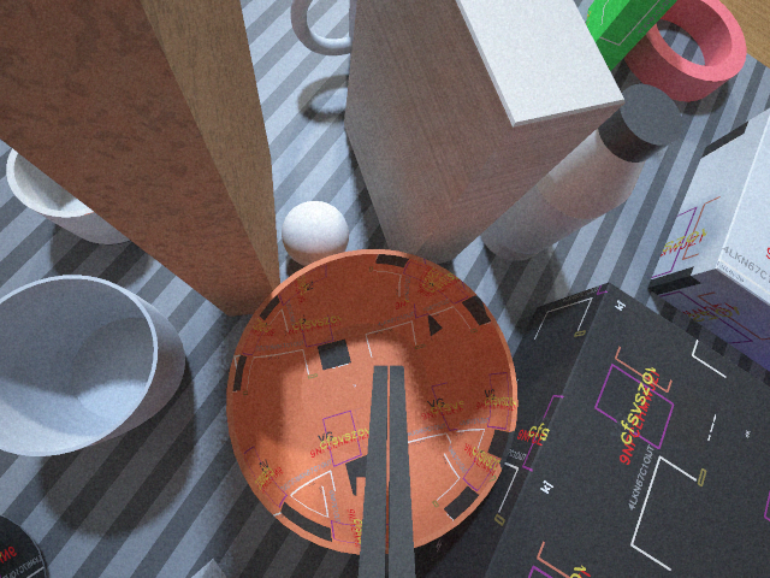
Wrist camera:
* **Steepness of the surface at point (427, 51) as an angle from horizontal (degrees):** 90
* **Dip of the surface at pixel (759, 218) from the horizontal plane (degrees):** 0
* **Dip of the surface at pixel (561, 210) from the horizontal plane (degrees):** 89
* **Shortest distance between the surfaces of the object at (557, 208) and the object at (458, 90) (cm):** 3
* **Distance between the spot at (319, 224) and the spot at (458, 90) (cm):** 11
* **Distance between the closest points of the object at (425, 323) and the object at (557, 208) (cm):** 6
